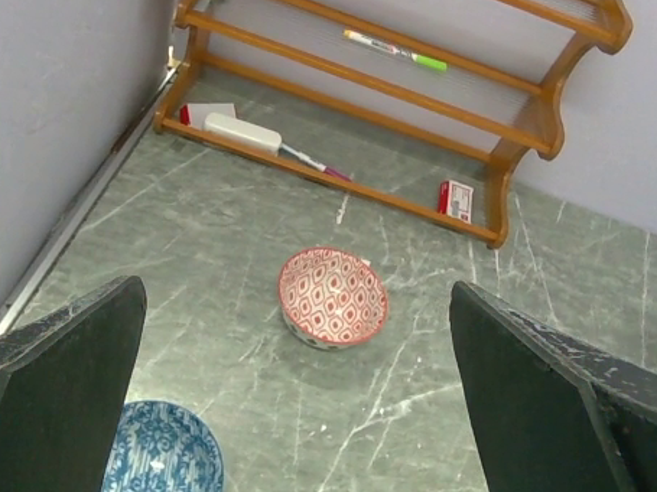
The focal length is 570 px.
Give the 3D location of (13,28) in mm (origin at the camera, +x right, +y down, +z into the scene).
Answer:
(-233, -162, 398)

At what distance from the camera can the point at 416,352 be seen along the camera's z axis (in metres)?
0.646

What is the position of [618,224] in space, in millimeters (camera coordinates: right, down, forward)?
(464, -35, 922)

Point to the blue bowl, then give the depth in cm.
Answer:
(155, 478), 47.1 cm

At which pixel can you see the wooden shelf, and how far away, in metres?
(403,59), 0.772 metres

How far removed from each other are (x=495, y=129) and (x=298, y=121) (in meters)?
0.284

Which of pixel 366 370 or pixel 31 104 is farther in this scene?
pixel 366 370

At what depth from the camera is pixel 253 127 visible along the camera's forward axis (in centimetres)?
73.8

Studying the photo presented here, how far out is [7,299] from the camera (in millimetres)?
546

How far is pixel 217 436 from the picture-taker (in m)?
0.520

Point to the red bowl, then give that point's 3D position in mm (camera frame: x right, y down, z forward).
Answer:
(334, 296), at (6, 56, 638)

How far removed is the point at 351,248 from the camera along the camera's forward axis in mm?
711

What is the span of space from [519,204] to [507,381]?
81.4 cm

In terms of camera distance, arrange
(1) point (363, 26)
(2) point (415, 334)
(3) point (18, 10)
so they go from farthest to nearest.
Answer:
(1) point (363, 26), (2) point (415, 334), (3) point (18, 10)

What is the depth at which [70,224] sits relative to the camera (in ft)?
1.998

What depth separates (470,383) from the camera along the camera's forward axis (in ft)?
0.437

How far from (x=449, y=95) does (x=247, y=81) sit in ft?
0.984

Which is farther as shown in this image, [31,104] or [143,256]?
[143,256]

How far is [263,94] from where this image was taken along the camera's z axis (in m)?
0.839

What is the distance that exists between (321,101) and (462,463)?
0.540 meters
